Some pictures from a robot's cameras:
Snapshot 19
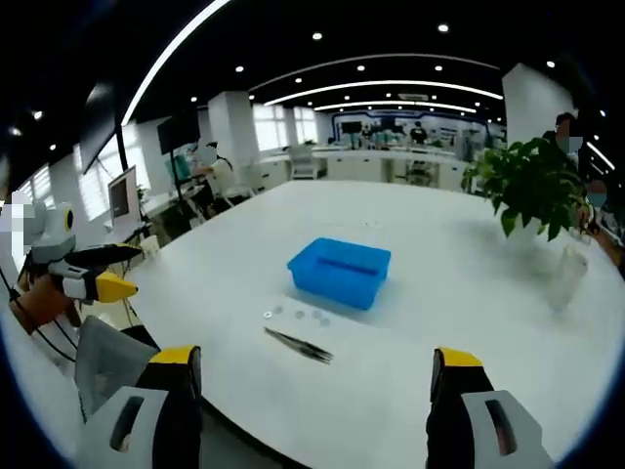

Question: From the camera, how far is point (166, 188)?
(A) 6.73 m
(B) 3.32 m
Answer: B

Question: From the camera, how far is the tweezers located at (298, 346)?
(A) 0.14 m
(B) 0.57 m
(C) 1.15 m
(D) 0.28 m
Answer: D

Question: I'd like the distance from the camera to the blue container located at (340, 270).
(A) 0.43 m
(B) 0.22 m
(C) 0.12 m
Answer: A

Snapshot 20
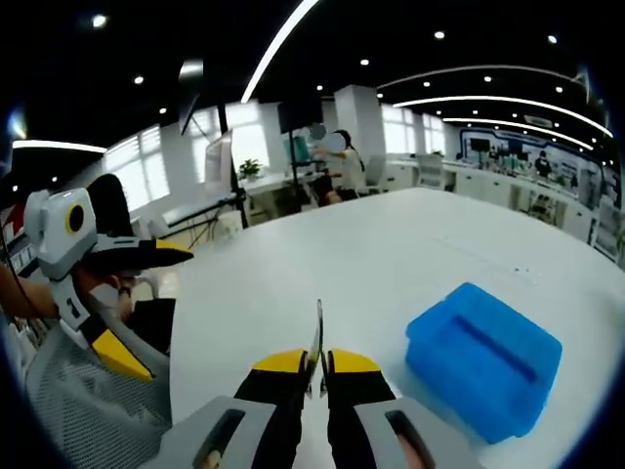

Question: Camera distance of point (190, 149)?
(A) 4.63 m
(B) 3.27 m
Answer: B

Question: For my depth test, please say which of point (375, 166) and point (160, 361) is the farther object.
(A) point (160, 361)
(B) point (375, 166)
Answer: B

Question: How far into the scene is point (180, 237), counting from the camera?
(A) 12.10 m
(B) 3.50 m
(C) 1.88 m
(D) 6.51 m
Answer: B

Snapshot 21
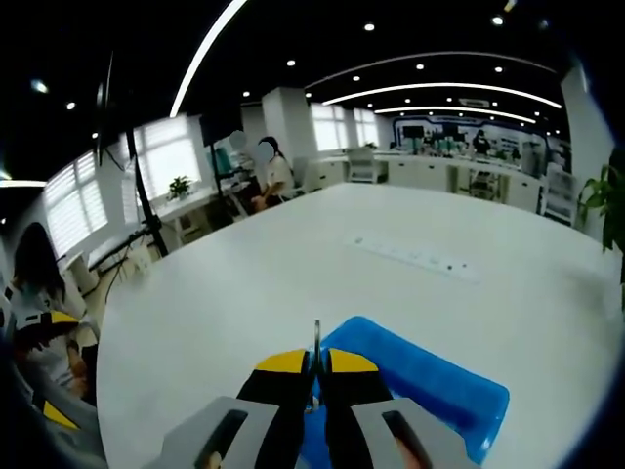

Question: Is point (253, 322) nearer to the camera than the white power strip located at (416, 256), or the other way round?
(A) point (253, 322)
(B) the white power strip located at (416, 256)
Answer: A

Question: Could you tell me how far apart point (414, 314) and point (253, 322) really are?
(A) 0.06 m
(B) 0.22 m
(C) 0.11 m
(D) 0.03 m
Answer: B

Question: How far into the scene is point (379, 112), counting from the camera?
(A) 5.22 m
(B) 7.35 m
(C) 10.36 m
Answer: A

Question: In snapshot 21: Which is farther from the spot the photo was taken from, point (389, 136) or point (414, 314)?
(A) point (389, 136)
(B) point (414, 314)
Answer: A

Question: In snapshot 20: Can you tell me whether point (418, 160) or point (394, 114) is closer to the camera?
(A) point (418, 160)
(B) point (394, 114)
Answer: A

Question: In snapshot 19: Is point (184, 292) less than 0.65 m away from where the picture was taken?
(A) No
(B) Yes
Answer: B

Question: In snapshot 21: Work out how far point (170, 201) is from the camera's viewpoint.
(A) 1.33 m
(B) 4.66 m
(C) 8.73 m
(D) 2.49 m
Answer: D

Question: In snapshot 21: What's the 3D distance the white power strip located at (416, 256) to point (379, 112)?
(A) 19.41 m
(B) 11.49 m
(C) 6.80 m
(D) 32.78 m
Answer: C

